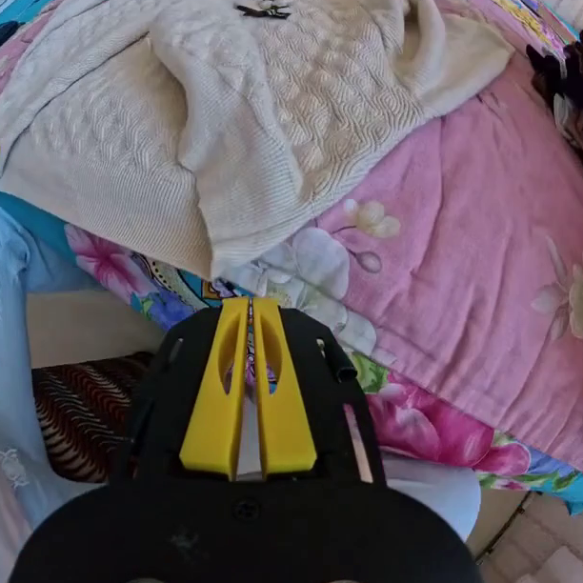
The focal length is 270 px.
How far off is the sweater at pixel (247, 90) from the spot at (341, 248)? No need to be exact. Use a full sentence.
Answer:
The distance from the spot at (341, 248) to the sweater at pixel (247, 90) is 141 millimetres.
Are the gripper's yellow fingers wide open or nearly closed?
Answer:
Nearly closed
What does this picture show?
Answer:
A black gripper with yellow fingers points toward a cream knit sweater lying on a bed with pink floral bedding.
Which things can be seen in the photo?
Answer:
A knit sweater, floral bedding, a gripper, a light blue cloth and a dark patterned fabric.
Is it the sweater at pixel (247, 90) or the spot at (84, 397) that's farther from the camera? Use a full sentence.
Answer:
Of the pair the sweater at pixel (247, 90) and the spot at (84, 397), the one farther out is the spot at (84, 397).
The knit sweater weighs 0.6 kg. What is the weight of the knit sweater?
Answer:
The knit sweater weighs 0.6 kg.
